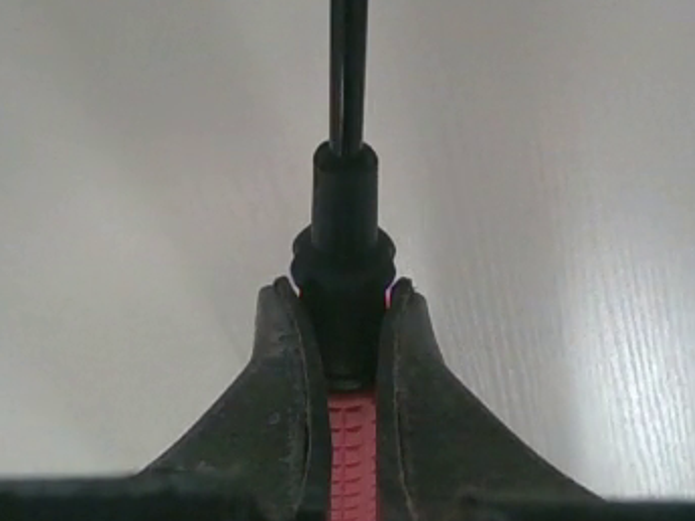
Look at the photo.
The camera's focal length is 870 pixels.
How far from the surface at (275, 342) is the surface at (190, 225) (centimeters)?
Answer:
21.7 cm.
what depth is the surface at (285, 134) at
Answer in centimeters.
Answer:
29.8 cm.
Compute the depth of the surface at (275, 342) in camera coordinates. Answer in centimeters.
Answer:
11.5 cm.
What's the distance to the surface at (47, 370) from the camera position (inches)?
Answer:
14.9 in.
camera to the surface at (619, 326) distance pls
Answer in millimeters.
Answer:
347 mm.
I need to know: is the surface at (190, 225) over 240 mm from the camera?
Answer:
Yes.
